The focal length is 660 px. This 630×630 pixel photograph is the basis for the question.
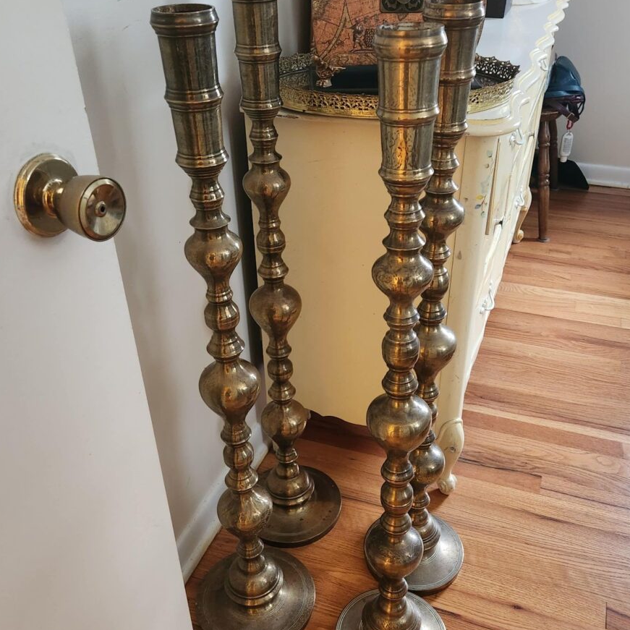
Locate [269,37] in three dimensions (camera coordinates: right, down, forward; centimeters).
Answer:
(-6, -38, 93)

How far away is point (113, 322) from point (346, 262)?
684 mm

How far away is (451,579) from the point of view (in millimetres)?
1192

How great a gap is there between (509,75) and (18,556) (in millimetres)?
1028

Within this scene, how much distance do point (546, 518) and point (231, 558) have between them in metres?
0.64

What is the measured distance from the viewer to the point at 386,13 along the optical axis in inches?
42.4

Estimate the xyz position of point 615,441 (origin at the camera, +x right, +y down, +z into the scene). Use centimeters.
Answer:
(70, 30, 153)

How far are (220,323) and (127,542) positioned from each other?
1.02 ft

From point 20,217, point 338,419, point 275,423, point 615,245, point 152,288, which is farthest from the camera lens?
point 615,245

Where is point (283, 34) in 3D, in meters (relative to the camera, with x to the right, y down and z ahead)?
(-0.06, -0.53, 1.28)

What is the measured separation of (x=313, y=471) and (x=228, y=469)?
193 mm

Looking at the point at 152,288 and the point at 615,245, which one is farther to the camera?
the point at 615,245

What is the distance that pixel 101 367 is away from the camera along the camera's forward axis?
0.62m

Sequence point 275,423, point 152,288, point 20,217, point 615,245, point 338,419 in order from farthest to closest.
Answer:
point 615,245
point 338,419
point 275,423
point 152,288
point 20,217

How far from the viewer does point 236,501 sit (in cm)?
104

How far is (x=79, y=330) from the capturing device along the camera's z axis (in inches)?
22.9

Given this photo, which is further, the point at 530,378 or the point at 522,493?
the point at 530,378

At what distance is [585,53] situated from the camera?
270 centimetres

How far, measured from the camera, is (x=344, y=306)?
130 cm

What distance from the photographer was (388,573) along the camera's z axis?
0.98 meters

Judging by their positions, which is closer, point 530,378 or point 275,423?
point 275,423

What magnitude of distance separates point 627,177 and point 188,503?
2.46m

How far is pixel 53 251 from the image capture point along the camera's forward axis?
21.0 inches
